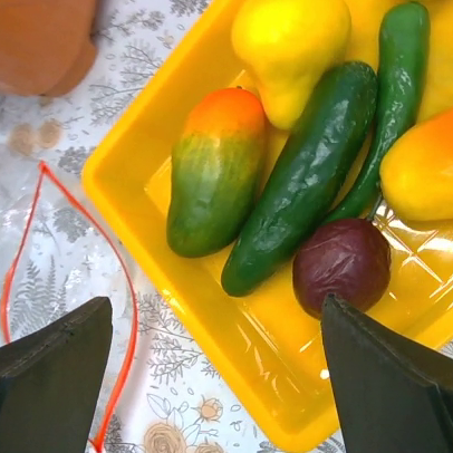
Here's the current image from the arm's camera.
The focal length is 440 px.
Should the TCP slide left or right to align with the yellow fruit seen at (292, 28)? right
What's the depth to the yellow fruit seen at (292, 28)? 24.9 centimetres
